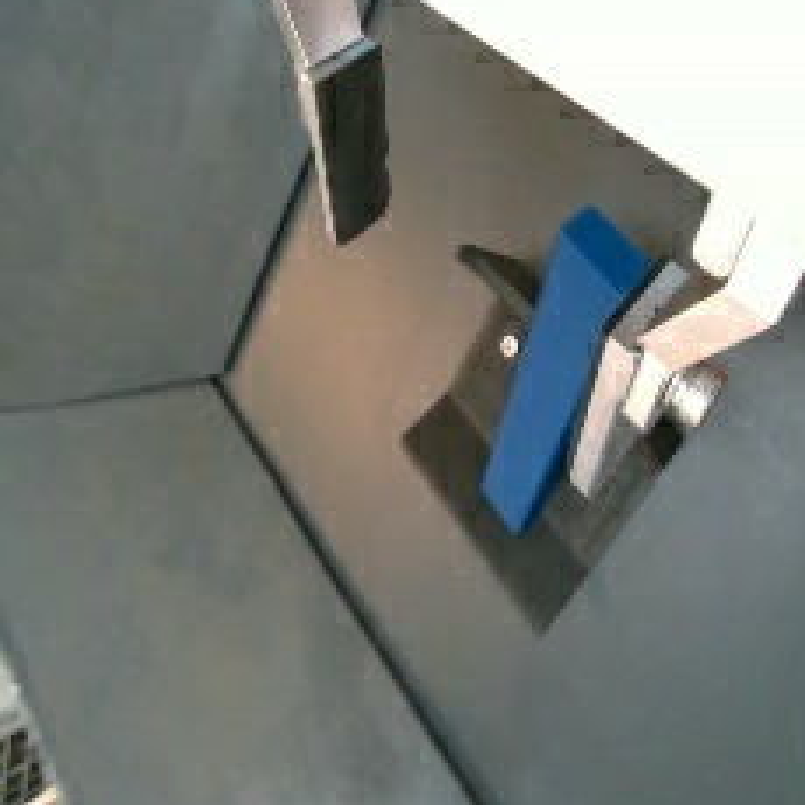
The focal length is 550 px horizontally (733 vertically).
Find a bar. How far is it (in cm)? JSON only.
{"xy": [561, 369], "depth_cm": 23.0}
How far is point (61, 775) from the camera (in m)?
0.37
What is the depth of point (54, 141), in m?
0.38
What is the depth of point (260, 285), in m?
0.44
